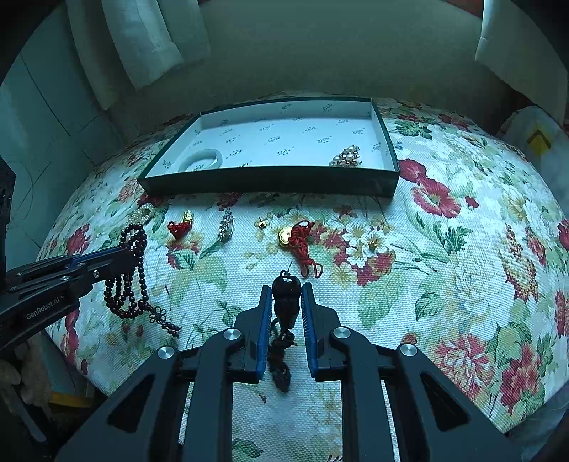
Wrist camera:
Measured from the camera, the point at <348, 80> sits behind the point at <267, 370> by 12.6 inches.
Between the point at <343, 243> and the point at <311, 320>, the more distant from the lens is the point at <343, 243>.
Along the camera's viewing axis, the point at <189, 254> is 7.9 inches out.
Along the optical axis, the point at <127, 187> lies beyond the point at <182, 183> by 2.8 inches.
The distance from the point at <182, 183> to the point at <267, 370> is 8.9 inches.
